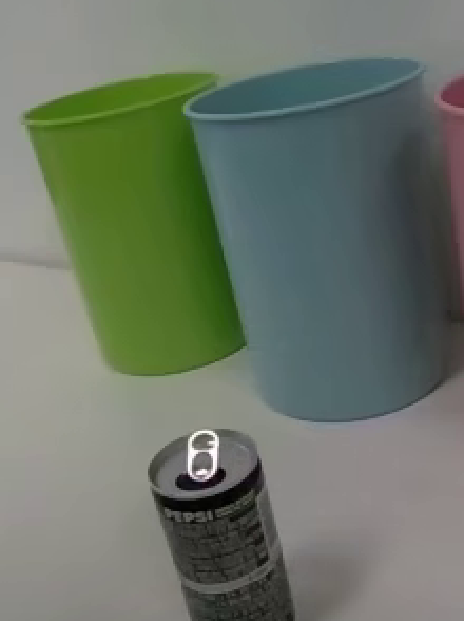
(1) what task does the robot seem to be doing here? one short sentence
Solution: It looks like a sorting task, probably putting the drink can into one of the bins.
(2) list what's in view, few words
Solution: Pepsi can, green bin, light blue bin, part of a pink bin
(3) depth of point x=150, y=146
Report lengths in inches.
Solution: 24.6
(4) Which has the larger depth value, the can at x=224, y=546 or the light blue bin at x=332, y=237?
Solution: light blue bin
(5) Is the camera more than 30in away from point x=237, y=448? Answer yes or no.
Solution: No
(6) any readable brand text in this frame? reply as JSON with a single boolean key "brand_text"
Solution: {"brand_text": true}
(7) How far is point x=406, y=326 from where the picture was taken in inches?
Solution: 22.0
